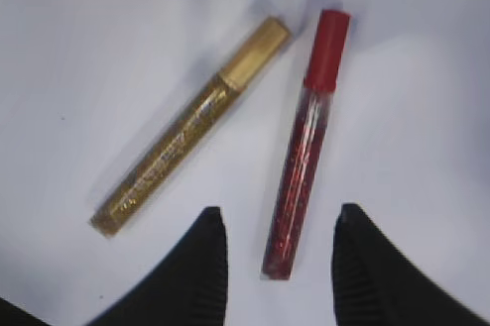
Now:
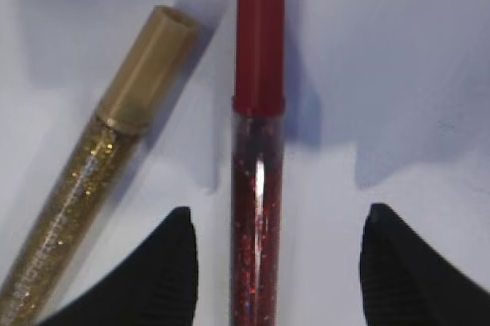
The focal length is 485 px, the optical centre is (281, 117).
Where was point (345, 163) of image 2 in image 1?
[364, 133]
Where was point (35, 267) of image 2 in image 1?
[153, 167]
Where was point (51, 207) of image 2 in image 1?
[174, 128]
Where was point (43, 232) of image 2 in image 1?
[165, 144]
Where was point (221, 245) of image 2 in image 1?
[272, 177]
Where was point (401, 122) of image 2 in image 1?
[404, 112]
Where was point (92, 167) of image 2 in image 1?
[207, 108]
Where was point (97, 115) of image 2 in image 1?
[218, 74]
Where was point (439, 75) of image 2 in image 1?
[433, 85]
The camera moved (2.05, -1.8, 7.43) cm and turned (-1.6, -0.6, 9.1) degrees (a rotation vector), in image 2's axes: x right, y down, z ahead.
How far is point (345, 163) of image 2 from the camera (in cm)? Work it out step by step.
In image 1: (364, 133)
Lens distortion: small
Corrected for the turn = (364, 133) rotated by (1.6, 0.6, -9.1) degrees = (370, 106)
Shift in y = 106 - 163 = -57 px
Pixels from centre = 106 - 117 = -11 px
Depth = (focal length * move down - pixels from centre * move ahead) / shift = (485 * (-1.8) - (-11) * 7.43) / (-57) = (-873 - (-81.73)) / (-57) = -791.27 / (-57) = 13.9 cm
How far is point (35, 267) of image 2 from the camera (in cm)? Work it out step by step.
In image 1: (153, 167)
Lens distortion: small
Corrected for the turn = (153, 167) rotated by (1.6, 0.6, -9.1) degrees = (167, 172)
Shift in x = 167 - 35 = 132 px
Pixels from centre = 167 - 281 = -114 px
Depth = (focal length * move right - pixels from centre * move ahead) / shift = (485 * 2.05 - (-114) * 7.43) / 132 = (994.25 - (-847.02)) / 132 = 1841.27 / 132 = 13.9 cm
